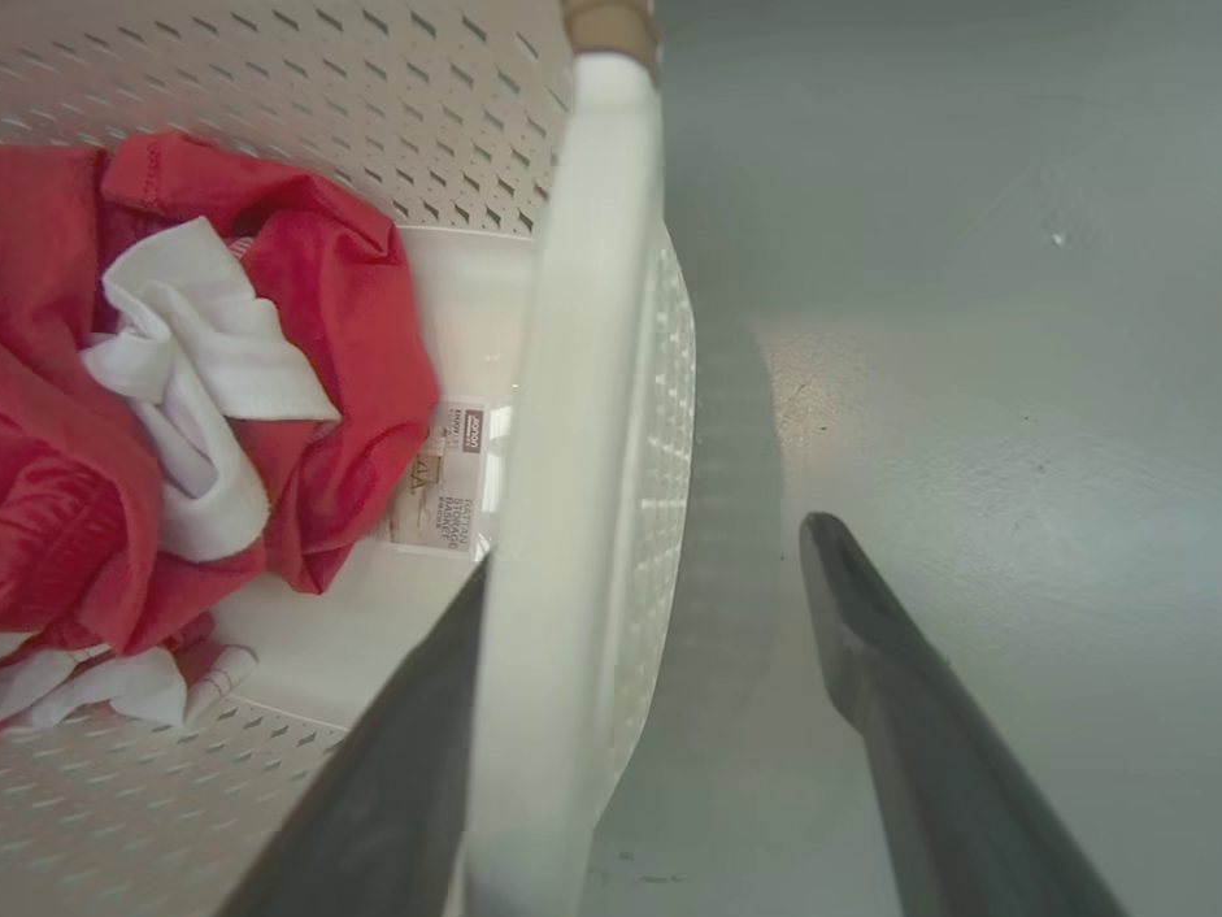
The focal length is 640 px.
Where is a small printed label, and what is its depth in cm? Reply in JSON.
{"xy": [429, 524], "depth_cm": 22.2}
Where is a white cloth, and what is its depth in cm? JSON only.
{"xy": [198, 361], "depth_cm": 16.6}
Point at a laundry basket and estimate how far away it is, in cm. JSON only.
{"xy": [88, 826], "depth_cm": 17.0}
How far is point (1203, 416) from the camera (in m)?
0.19
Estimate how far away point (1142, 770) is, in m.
0.19
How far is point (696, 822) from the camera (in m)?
0.22
